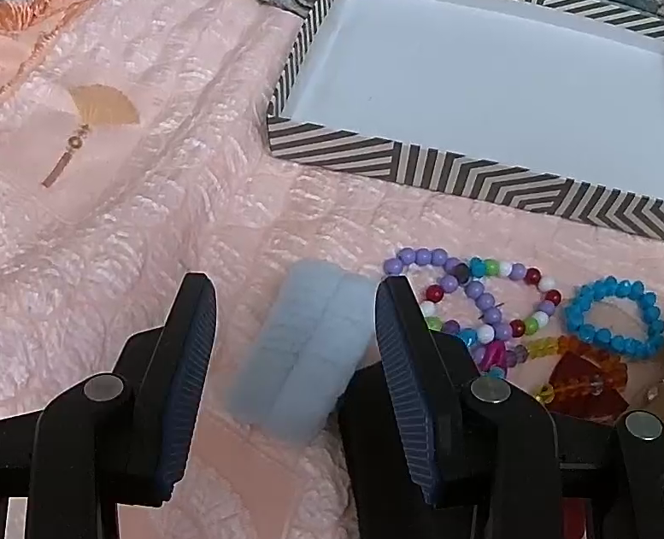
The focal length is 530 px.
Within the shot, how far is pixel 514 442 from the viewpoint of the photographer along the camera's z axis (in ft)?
0.236

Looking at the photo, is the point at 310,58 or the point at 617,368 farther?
the point at 310,58

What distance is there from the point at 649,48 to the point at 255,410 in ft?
1.481

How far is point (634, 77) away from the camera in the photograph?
37.9 centimetres

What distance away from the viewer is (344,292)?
0.234 metres

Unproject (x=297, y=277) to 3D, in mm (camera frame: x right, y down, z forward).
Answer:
(-15, 4, 240)

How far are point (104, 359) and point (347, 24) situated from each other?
0.322 metres

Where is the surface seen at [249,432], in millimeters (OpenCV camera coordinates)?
(-36, 74, 228)

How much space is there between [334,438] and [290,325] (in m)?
0.055

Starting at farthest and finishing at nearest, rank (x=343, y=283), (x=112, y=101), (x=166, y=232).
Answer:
1. (x=112, y=101)
2. (x=166, y=232)
3. (x=343, y=283)

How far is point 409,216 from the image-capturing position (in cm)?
30.0

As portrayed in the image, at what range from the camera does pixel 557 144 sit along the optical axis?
33.5cm

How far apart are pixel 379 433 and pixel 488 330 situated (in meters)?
0.085

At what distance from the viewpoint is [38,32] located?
38.3 centimetres

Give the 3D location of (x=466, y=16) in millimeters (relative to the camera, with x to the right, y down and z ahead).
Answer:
(121, -214, 410)

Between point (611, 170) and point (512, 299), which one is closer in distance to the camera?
point (512, 299)

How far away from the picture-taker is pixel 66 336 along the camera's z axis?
222 mm

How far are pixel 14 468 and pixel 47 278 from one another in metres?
0.187

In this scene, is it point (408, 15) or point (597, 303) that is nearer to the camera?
point (597, 303)

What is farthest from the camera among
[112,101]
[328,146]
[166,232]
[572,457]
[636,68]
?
[636,68]

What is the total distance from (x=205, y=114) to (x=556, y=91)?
26.2cm

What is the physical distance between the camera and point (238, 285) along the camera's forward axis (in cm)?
26.8

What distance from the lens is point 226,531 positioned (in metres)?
0.204
